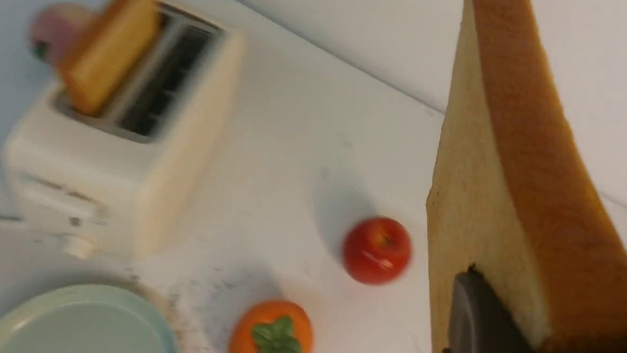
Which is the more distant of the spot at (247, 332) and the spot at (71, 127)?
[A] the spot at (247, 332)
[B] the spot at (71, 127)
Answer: [A] the spot at (247, 332)
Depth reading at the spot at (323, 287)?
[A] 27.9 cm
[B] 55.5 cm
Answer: [B] 55.5 cm
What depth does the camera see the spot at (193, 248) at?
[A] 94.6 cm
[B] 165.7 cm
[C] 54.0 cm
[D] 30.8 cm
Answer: [C] 54.0 cm
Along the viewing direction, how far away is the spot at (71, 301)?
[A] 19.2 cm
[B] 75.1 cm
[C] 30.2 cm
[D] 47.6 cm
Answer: [D] 47.6 cm
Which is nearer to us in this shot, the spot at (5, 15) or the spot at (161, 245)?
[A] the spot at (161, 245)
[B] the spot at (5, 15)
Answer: [A] the spot at (161, 245)
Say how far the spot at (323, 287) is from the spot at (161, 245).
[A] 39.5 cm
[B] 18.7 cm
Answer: [B] 18.7 cm
